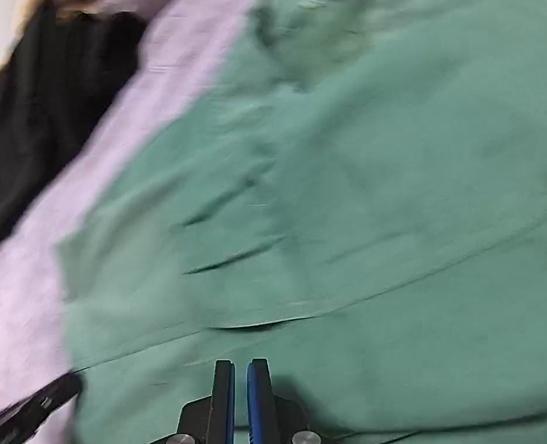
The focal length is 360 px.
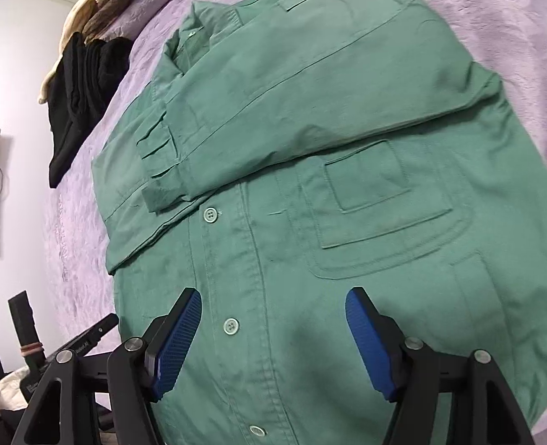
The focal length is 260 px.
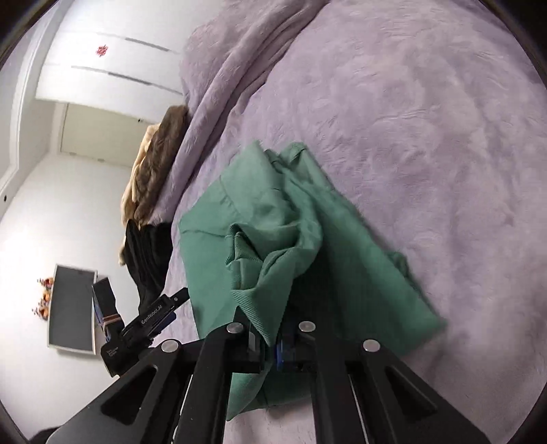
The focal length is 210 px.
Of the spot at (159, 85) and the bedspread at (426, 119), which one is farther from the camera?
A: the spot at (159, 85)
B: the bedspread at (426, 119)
A
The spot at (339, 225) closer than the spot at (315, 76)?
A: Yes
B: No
A
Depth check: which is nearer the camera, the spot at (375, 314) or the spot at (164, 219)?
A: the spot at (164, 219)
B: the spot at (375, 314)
B
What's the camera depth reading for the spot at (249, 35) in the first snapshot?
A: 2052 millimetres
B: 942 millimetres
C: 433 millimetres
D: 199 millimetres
D
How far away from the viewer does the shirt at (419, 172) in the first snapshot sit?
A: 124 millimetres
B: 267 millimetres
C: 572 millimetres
A
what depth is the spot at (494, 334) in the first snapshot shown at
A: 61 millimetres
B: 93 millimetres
B
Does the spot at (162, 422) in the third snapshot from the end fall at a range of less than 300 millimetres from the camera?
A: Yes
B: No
A
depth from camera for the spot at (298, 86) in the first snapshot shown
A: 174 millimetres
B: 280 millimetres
A
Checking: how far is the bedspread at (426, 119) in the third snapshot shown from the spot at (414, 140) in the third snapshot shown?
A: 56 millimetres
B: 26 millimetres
B
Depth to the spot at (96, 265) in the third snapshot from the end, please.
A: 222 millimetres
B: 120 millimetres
A
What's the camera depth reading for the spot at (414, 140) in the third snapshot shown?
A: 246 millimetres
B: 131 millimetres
B
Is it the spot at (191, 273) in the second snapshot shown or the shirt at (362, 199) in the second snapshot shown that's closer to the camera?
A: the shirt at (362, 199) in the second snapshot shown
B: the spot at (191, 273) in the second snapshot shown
A
